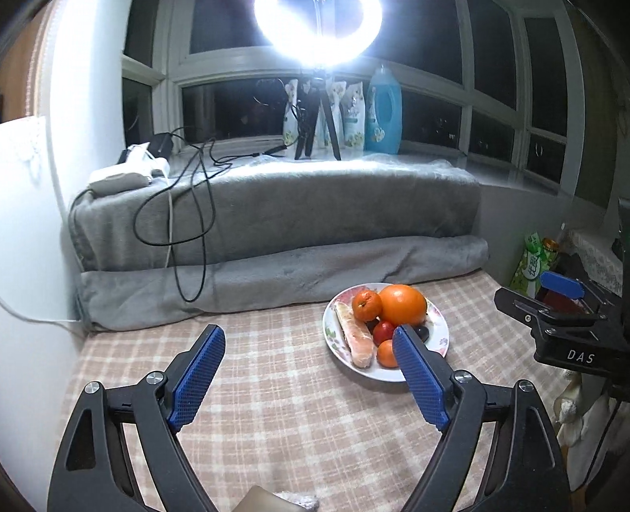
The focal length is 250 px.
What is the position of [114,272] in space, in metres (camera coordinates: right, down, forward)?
(-0.354, 0.027, 0.325)

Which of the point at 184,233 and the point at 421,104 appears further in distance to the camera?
the point at 421,104

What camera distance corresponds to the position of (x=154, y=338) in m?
0.306

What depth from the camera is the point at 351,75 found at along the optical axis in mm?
882

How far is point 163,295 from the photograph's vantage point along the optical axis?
330 millimetres

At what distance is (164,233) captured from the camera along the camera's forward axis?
331mm

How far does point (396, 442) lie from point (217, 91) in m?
1.238

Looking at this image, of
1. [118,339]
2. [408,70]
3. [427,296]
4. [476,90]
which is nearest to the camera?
[118,339]

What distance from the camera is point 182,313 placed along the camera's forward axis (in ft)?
1.122

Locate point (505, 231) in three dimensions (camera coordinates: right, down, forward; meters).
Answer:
(0.536, -0.070, 0.535)

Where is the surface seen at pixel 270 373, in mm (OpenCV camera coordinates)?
(-55, 148, 281)

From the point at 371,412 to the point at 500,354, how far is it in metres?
0.230

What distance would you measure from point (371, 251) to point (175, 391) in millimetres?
383

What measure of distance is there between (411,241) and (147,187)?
0.468 meters

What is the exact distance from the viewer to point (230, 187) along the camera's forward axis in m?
0.330

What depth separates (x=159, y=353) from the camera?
284 millimetres

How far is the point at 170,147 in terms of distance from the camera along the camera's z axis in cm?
38.4

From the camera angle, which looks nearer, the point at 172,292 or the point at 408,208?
the point at 172,292

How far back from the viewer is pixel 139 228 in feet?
1.033

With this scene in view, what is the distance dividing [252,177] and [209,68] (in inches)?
33.62

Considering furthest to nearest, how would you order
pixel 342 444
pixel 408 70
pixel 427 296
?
pixel 408 70 → pixel 427 296 → pixel 342 444

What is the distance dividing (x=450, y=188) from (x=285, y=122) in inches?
20.28

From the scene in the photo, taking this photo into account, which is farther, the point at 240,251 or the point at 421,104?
the point at 421,104
